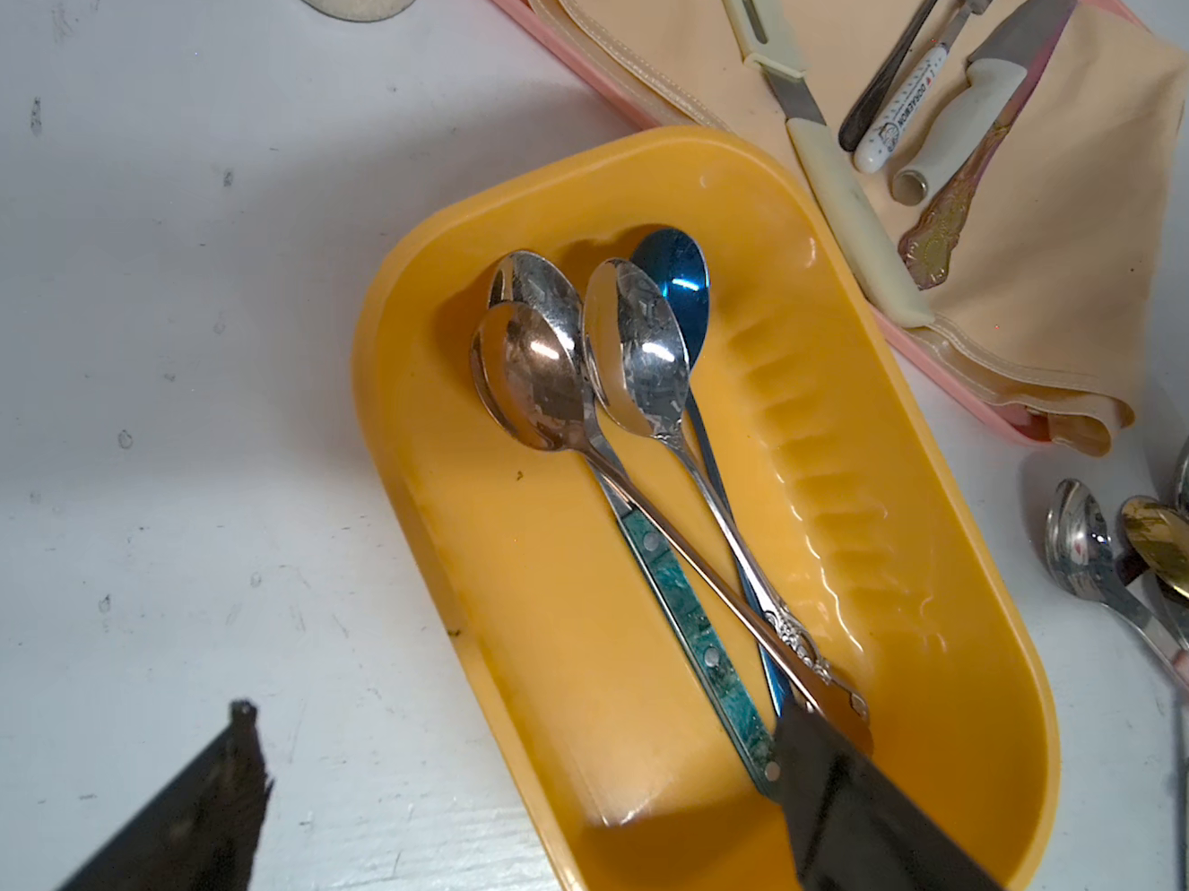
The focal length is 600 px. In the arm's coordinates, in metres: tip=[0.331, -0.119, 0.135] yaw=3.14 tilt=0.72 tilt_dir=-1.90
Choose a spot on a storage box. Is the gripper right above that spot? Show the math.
Storage box: pixel (501, 619)
Spot straight below the gripper: (454, 660)
Offset right in the picture ≈ 0.027 m
Offset up in the picture ≈ 0.001 m
Picture right, in the arm's axes = (cos(yaw), sin(yaw)) = (cos(3.14), sin(3.14)) = (-1.000, 0.002)
Picture up, in the arm's axes = (-sin(yaw), cos(yaw)) = (-0.002, -1.000)
Move = offset right × picture right + offset up × picture up = 0.027 × (-1.000, 0.002) + 0.001 × (-0.002, -1.000) = (-0.027, -0.001) m
Goal = tip + move = (0.331, -0.119) + (-0.027, -0.001) = (0.304, -0.120) m
Distance to move = √((-0.027)² + (-0.001)²) = 0.027 m
Lined up (within 0.02 m)? 0.027 ≥ 0.02, so no
